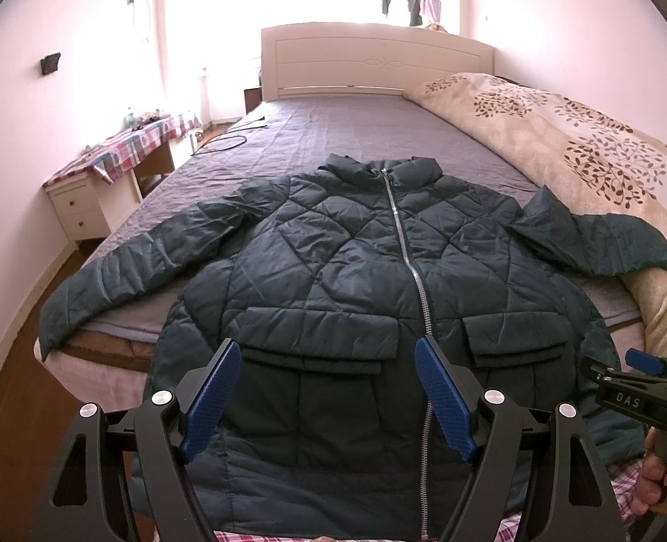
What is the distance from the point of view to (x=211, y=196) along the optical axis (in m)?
0.54

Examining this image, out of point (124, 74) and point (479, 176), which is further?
point (124, 74)

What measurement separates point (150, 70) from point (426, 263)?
284.0cm

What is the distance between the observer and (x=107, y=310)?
28.9cm

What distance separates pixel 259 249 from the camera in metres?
0.34

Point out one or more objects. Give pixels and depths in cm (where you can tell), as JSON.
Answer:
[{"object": "dark green quilted jacket", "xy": [332, 299], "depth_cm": 28.0}, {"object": "bedside cabinet", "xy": [82, 207]}, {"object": "bed", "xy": [332, 128], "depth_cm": 94.0}]

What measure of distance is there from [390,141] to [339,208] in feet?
1.71

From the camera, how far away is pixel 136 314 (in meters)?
0.29

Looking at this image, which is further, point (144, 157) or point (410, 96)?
point (410, 96)

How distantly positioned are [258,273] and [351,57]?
1.98 metres

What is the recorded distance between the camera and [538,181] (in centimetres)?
59.7

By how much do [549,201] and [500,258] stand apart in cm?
19.9

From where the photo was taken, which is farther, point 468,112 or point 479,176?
point 468,112

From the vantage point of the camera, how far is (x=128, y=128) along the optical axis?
1.54m

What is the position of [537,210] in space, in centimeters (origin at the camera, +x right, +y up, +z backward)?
(36.3, 10.6, -39.6)

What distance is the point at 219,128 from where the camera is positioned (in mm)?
3220

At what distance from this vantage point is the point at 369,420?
0.728 feet

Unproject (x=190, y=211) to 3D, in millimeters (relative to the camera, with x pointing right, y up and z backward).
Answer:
(-232, 98, -411)
